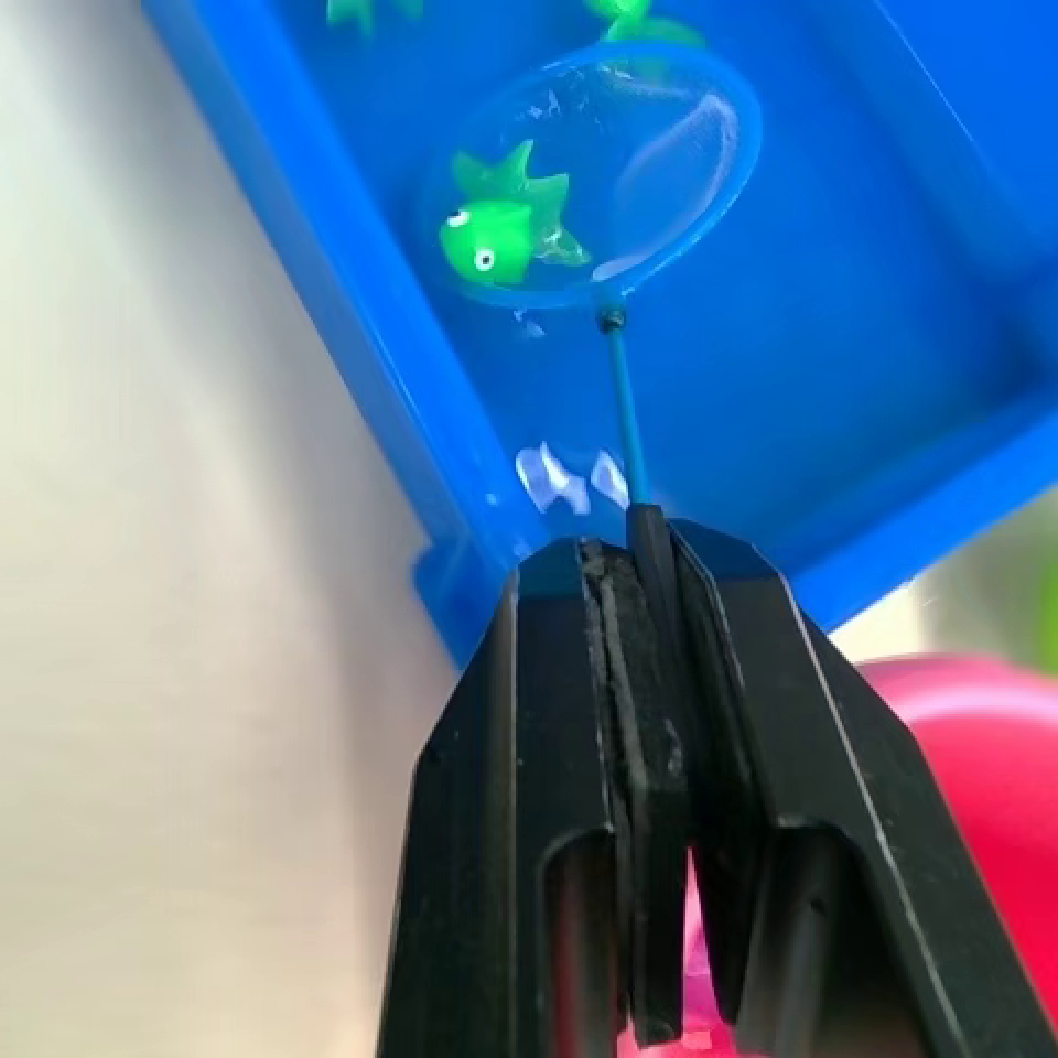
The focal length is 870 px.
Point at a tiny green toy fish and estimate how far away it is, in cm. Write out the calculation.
Position in the image: (508, 225)
Opposite edges: (439, 231), (567, 197)
Apparent size = sqrt((567 - 439)^2 + (231 - 197)^2) = 132 px
Actual size ≈ 2.8 cm
Depth = focal length * actual size / apparent size = 870 * 2.8 / 132 = 18.5 cm
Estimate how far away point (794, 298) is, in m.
0.212
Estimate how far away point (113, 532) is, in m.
0.169
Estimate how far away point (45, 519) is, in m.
0.165
